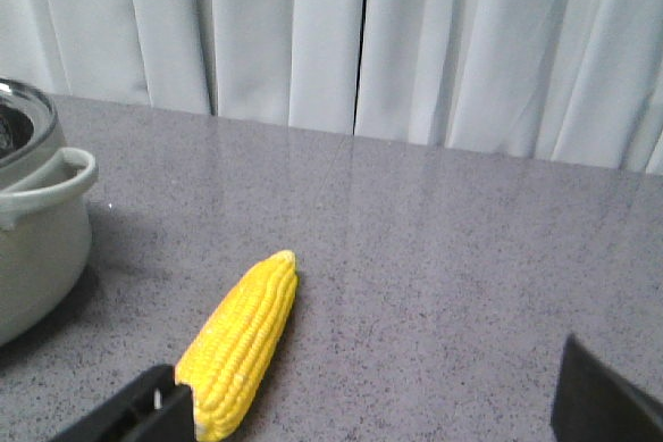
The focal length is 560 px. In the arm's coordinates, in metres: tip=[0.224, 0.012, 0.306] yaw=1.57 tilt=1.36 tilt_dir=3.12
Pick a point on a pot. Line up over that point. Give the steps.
Pot: pixel (47, 175)
Going straight down, the gripper lands: below the picture
Offset right in the picture ≈ -0.195 m
Offset up in the picture ≈ 0.240 m
Picture right, in the arm's axes = (cos(yaw), sin(yaw)) = (cos(1.57), sin(1.57)) = (0.001, 1.000)
Picture up, in the arm's axes = (-sin(yaw), cos(yaw)) = (-1.000, 0.001)
Move = offset right × picture right + offset up × picture up = -0.195 × (0.001, 1.000) + 0.240 × (-1.000, 0.001) = (-0.240, -0.195) m
Goal = tip + move = (0.224, 0.012) + (-0.240, -0.195) = (-0.016, -0.183) m
Distance to move = √((-0.240)² + (-0.195)²) = 0.309 m
Lined up to begin with (within 0.02 m)? 0.309 ≥ 0.02, so no
